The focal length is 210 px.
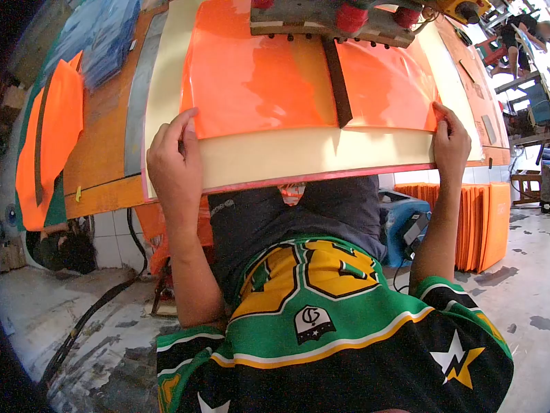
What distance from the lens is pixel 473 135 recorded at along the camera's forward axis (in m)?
0.31

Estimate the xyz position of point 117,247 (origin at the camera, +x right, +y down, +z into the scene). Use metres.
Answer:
(-1.147, 0.294, 1.186)

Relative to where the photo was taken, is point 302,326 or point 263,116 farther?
point 263,116

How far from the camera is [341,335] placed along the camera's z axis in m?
0.20

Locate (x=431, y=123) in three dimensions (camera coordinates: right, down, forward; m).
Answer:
(0.295, -0.161, 0.300)

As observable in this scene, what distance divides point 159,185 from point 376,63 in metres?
0.42

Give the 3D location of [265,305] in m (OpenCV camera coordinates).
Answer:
(-0.017, 0.145, 0.285)

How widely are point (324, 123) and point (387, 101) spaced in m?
0.13

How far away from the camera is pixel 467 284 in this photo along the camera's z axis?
0.50 m

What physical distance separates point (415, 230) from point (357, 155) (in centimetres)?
49.8

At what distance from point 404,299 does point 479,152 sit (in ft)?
1.34

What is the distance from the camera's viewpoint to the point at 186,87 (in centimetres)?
27.1

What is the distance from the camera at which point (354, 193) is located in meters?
0.44

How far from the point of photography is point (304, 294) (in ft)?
0.93

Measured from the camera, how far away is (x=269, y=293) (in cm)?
31.1

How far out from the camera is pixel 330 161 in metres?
0.30

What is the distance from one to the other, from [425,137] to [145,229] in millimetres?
1325

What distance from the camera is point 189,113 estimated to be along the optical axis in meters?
0.26

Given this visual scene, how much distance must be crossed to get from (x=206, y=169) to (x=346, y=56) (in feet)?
1.02
